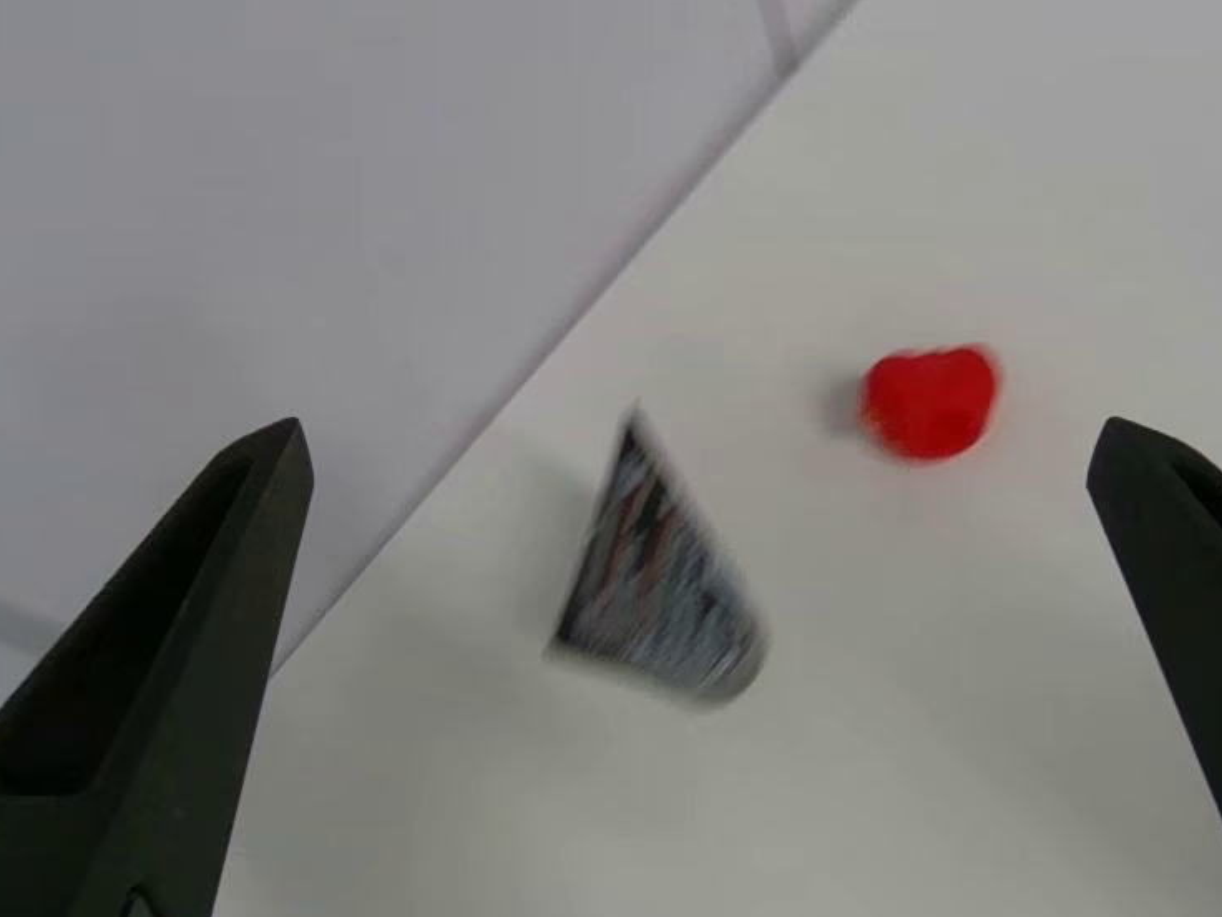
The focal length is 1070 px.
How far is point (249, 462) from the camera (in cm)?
11.5
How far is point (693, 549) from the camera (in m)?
0.337
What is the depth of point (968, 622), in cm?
39.6
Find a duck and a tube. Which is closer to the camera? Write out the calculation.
Duck: pixel (932, 401), depth ≈ 39.9 cm
Tube: pixel (659, 577), depth ≈ 33.0 cm
Compare the depths: 33.0 < 39.9
Answer: tube
